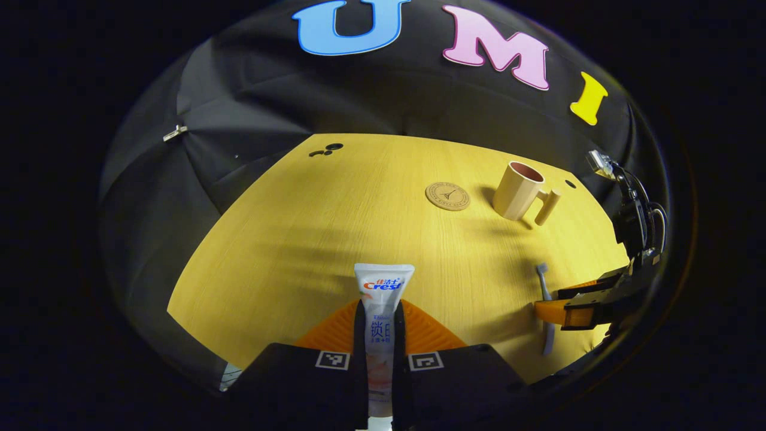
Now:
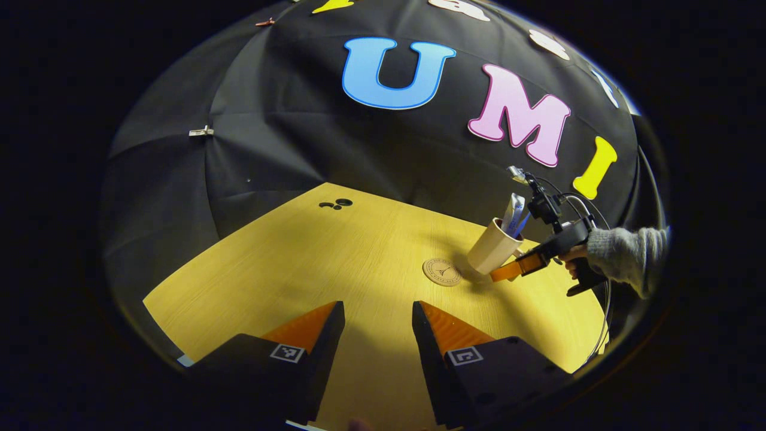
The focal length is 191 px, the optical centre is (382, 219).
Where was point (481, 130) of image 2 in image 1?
[459, 57]
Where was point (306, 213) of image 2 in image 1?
[297, 166]
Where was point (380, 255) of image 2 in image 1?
[378, 191]
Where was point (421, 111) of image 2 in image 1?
[390, 49]
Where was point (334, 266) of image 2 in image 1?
[333, 209]
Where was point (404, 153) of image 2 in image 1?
[383, 89]
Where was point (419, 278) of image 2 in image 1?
[423, 206]
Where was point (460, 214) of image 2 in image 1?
[458, 138]
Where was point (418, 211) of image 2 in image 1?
[413, 140]
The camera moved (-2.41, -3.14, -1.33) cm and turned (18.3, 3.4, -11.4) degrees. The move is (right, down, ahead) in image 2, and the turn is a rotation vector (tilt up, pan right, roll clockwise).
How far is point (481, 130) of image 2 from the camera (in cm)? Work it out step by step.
Same point in image 1: (459, 57)
Lens distortion: too large to triangulate
Depth ~ 45.0 cm
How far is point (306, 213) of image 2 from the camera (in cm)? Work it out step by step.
Same point in image 1: (297, 166)
Lens distortion: too large to triangulate
Depth ~ 47.3 cm
